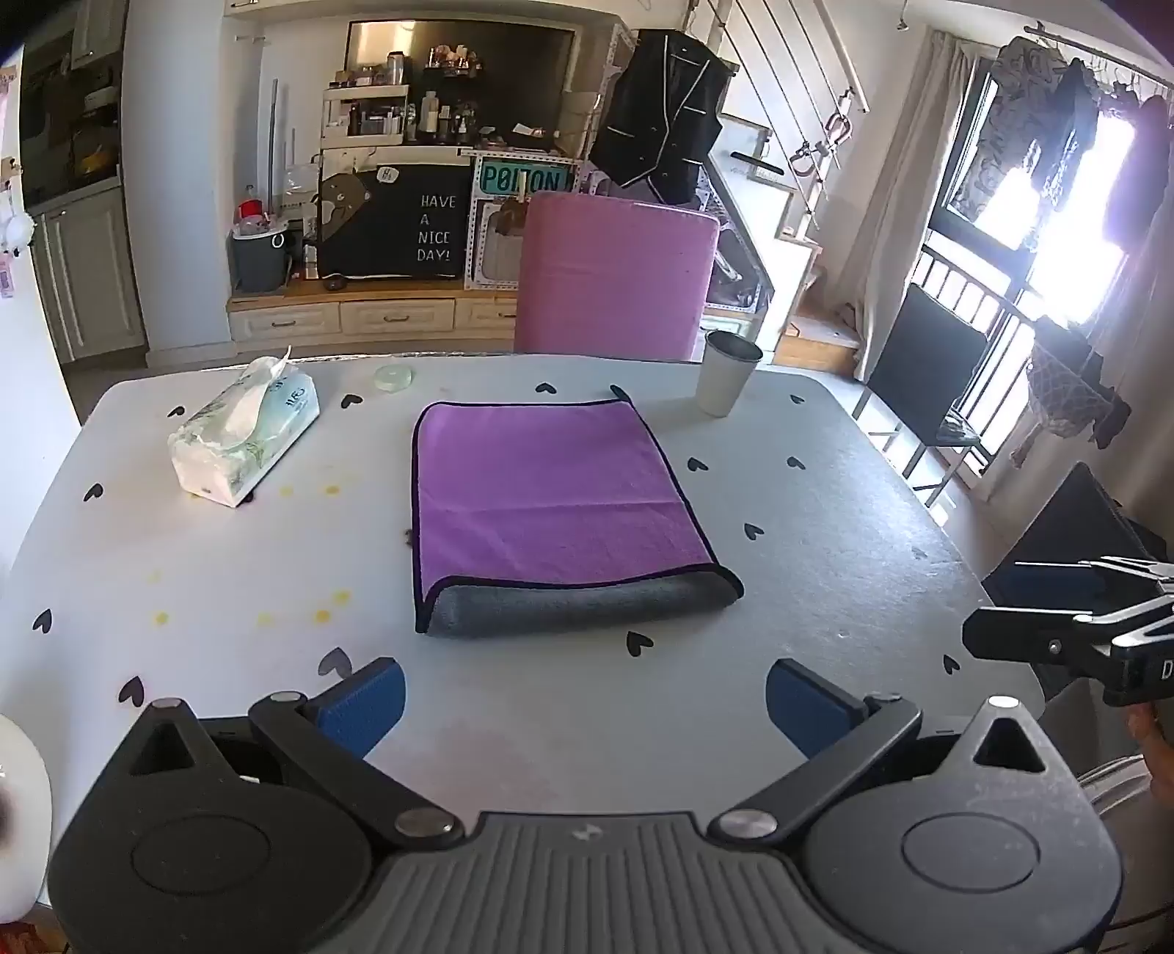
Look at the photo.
**Question:** To carry something from the tissue pack over to the white cup, which direction in the camera image does the arm travel, right or left?
**Answer:** Right

**Question:** If the white cup were nudged slightly to the right from the camera's view, would the white cup and the tissue pack end up further apart or closer together?
**Answer:** Further apart

